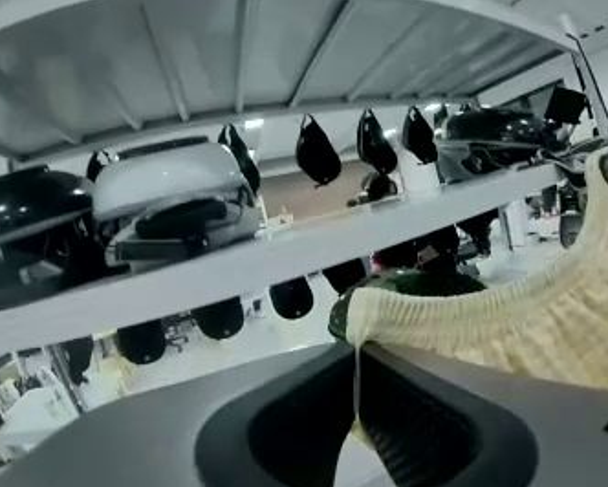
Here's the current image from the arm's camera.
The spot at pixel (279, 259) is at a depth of 34 centimetres.
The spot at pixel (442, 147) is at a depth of 81 centimetres.
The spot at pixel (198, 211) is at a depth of 38 centimetres.
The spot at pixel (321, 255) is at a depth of 35 centimetres.
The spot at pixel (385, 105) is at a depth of 100 centimetres.
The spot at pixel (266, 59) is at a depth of 60 centimetres.
